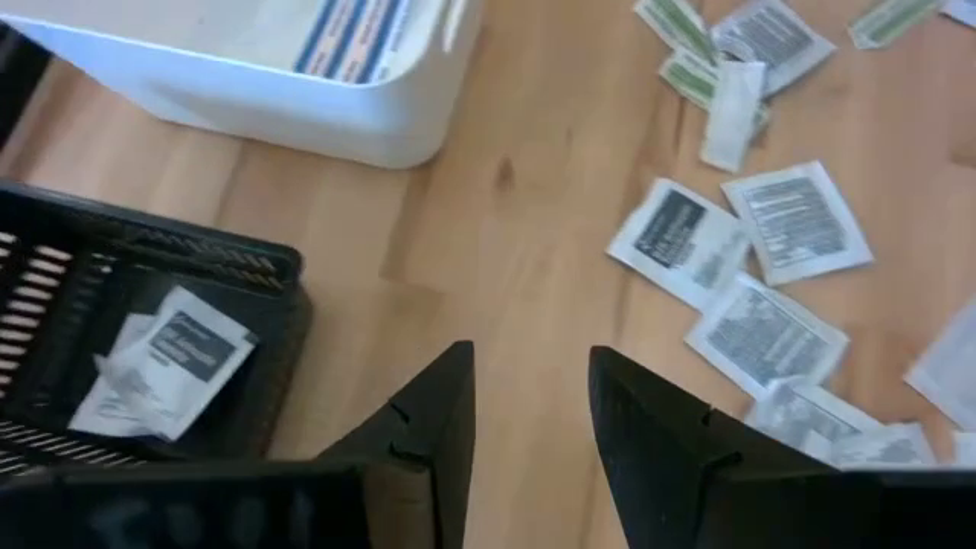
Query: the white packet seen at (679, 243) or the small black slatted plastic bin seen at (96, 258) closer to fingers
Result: the white packet
